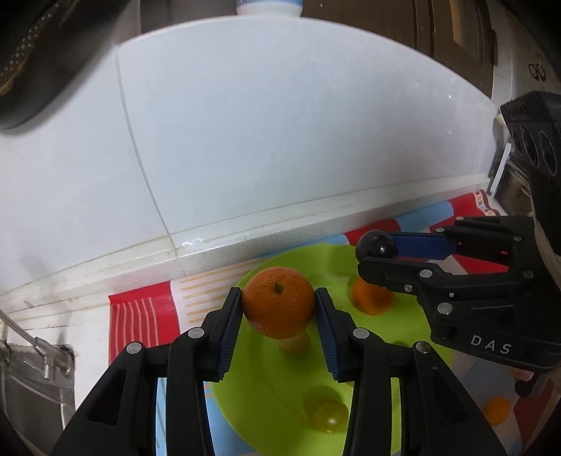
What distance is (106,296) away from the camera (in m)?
0.190

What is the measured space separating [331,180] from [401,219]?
130 millimetres

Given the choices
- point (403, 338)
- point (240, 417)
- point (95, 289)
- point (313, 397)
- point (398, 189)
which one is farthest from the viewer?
point (398, 189)

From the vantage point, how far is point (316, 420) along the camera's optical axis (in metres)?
0.105

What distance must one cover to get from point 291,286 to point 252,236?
0.413 ft

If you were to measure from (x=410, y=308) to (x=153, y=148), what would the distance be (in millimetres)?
270

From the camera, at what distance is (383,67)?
0.465 ft

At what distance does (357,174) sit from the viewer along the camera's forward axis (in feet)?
0.733

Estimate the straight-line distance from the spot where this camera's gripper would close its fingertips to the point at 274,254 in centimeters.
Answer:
10.3

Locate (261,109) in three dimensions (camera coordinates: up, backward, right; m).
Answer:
(0.102, -0.148, -0.014)

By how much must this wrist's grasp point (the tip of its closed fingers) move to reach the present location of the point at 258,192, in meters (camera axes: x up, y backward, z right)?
(0.078, -0.069, -0.018)

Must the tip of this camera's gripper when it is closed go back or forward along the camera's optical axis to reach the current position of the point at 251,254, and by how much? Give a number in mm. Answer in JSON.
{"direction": "forward", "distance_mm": 96}

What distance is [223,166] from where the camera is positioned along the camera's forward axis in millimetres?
171

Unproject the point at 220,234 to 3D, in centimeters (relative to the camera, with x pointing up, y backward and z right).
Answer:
(0.4, -21.4, -5.9)

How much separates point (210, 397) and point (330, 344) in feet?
0.441

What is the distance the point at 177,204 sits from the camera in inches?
7.00

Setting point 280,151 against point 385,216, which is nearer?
point 280,151

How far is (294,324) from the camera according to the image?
93 millimetres

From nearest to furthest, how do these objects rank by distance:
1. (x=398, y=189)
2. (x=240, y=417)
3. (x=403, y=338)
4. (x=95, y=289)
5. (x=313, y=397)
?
(x=240, y=417), (x=313, y=397), (x=403, y=338), (x=95, y=289), (x=398, y=189)

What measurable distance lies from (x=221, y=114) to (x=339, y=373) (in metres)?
0.173

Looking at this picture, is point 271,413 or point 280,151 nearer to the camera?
point 271,413

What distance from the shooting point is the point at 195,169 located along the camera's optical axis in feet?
0.535

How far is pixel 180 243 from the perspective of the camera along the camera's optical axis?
0.205 meters

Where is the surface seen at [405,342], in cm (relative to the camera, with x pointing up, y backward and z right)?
(-9.6, -15.7, 11.8)

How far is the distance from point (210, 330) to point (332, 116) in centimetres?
18.9

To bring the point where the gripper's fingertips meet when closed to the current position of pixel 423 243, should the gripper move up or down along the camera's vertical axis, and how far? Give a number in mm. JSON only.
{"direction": "up", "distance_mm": 31}

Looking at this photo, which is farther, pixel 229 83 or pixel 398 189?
pixel 398 189
